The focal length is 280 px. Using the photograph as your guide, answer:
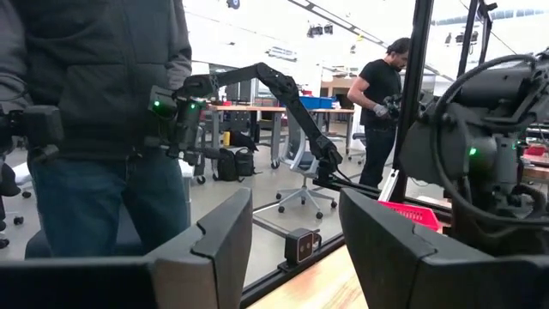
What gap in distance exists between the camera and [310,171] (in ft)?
8.911

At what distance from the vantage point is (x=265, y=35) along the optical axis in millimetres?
5148

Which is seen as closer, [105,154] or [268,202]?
[105,154]

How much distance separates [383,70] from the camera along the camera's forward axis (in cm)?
217.1

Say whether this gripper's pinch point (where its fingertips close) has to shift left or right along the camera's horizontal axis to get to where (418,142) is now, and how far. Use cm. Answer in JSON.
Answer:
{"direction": "right", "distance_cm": 13.8}

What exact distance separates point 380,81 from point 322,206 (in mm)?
1479

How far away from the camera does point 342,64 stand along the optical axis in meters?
5.232

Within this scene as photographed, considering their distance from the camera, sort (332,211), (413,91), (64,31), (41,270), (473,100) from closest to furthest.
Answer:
(41,270)
(473,100)
(64,31)
(413,91)
(332,211)

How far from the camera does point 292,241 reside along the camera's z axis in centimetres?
46.2

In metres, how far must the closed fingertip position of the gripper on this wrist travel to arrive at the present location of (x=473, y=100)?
0.295

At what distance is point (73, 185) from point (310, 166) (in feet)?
7.786

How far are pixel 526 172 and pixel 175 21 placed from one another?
1912 millimetres

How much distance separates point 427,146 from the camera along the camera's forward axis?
0.276m

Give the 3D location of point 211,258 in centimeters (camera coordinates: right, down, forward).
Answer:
(-1.3, 2.3, 6.1)

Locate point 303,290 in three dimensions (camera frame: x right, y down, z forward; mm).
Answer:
(45, 205, 413)

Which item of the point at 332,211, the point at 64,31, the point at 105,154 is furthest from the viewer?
the point at 332,211

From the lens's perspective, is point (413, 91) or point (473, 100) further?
point (413, 91)

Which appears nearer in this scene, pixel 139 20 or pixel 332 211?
pixel 139 20

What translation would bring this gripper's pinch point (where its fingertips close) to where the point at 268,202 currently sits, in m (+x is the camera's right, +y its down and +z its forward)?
(-0.065, 0.526, 2.919)

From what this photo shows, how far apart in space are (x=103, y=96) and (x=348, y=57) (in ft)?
17.036

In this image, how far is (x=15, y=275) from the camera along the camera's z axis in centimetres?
3.5

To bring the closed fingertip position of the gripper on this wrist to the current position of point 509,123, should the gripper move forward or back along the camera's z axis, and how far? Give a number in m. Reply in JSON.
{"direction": "forward", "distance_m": 0.155}

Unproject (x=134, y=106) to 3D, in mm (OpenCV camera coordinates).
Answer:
(-312, -105, 625)

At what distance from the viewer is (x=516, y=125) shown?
263 mm

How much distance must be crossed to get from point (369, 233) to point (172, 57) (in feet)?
2.348

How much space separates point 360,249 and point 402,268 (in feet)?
0.076

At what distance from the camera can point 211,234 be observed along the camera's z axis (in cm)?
6.9
